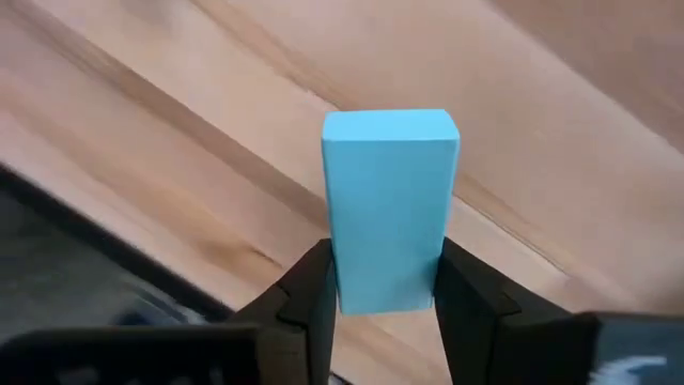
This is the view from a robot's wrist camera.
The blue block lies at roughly 2.9 inches from the camera.
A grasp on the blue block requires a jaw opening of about 1.1 inches.
